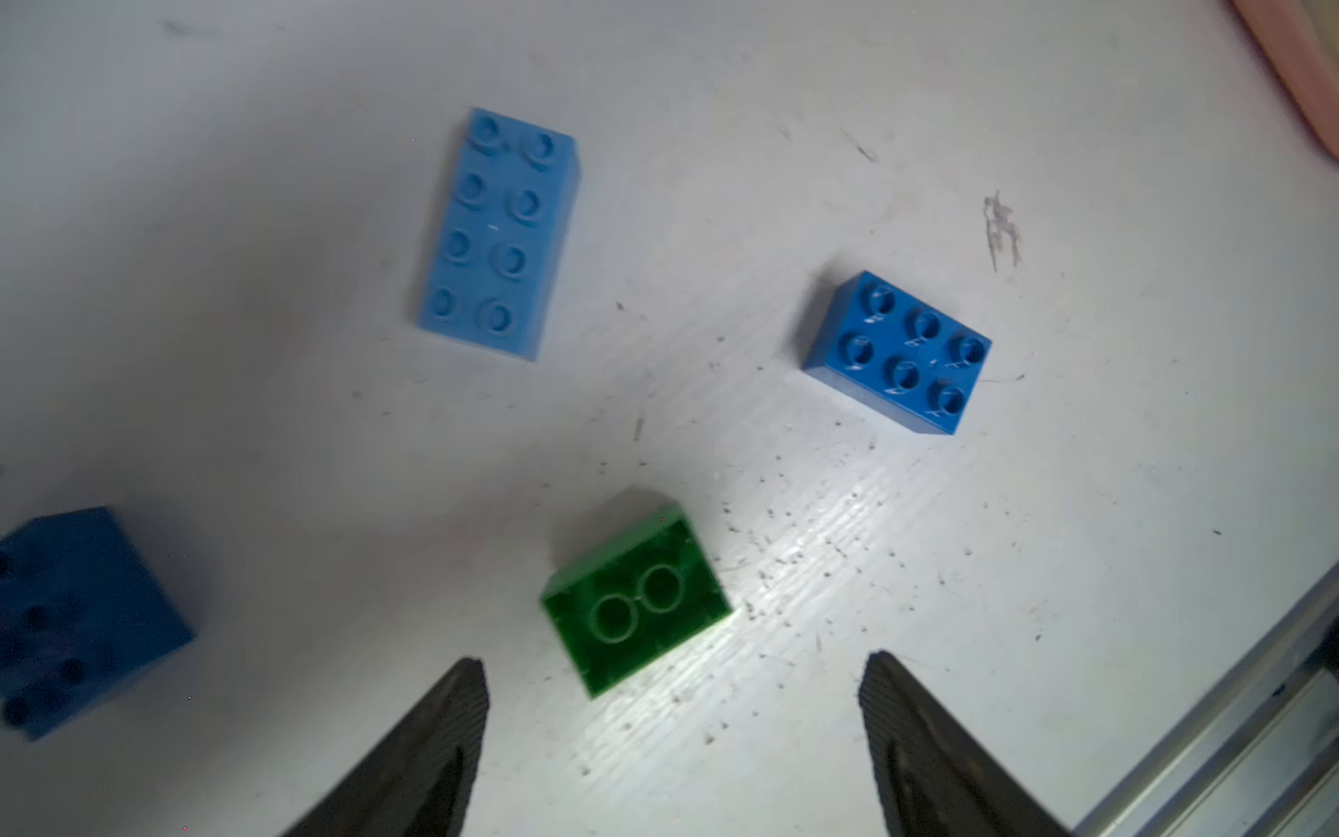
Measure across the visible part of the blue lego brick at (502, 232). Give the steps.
Actual size ≈ 6.3 cm
Opposite edges: (475, 344), (529, 124)
Size in pixels = √((529 - 475)² + (344 - 124)²) = 227 px
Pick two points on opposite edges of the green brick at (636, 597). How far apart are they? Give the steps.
Actual size ≈ 4.7 cm
Opposite edges: (563, 642), (704, 556)
Size in pixels = √((704 - 563)² + (642 - 556)²) = 165 px
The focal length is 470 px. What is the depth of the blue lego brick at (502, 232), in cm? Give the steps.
Depth = focal length × actual size / size in pixels = 470 × 6.3 / 227 = 13.0 cm
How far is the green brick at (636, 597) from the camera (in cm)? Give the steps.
Depth = focal length × actual size / size in pixels = 470 × 4.7 / 165 = 13.4 cm
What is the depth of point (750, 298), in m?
0.16
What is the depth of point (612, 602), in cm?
14.2
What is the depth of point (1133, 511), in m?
0.17
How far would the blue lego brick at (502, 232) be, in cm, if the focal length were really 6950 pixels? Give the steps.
Depth = focal length × actual size / size in pixels = 6950 × 6.3 / 227 = 192.9 cm
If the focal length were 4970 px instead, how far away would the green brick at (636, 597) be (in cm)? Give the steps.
Depth = focal length × actual size / size in pixels = 4970 × 4.7 / 165 = 141.6 cm
